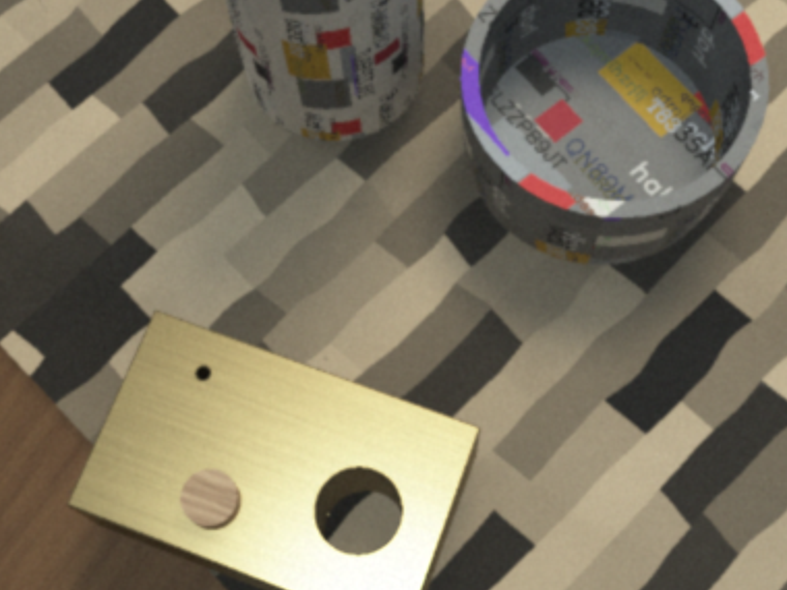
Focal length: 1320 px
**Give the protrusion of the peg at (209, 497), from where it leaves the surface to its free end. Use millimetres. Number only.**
7

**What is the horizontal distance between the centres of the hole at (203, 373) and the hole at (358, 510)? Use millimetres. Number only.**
53

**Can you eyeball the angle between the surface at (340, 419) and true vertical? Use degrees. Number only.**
90

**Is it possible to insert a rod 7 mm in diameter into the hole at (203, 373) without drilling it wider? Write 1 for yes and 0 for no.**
0

